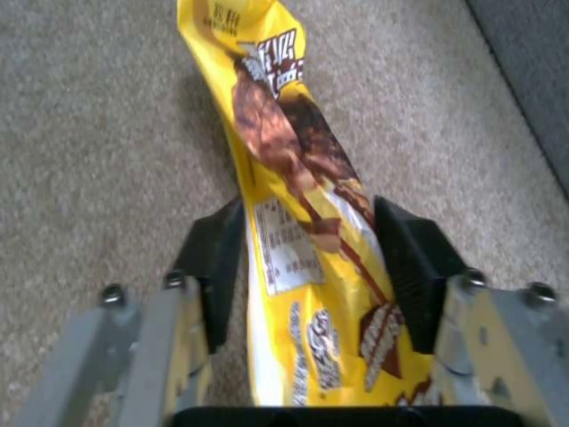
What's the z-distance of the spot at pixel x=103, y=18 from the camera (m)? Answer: 0.153
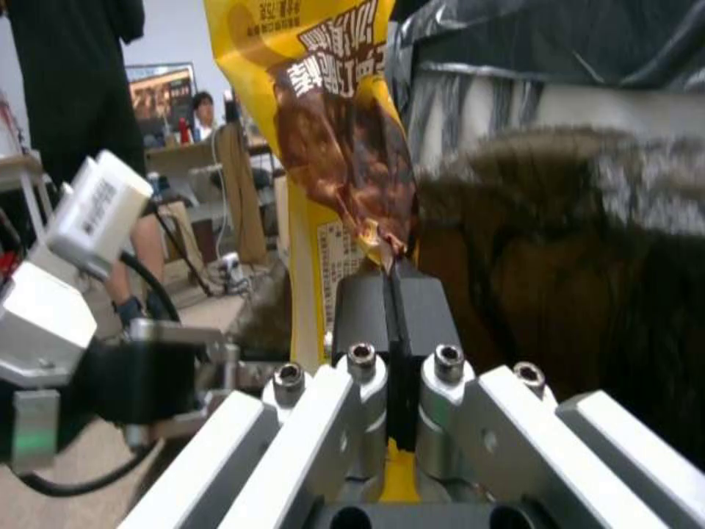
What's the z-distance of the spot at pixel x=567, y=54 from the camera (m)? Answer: 0.272
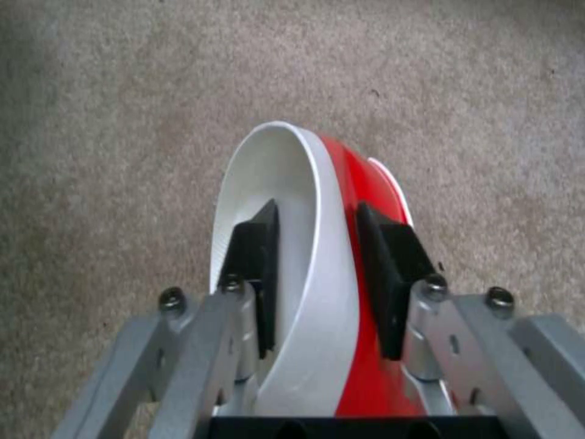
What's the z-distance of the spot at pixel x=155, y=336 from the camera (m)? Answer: 0.077
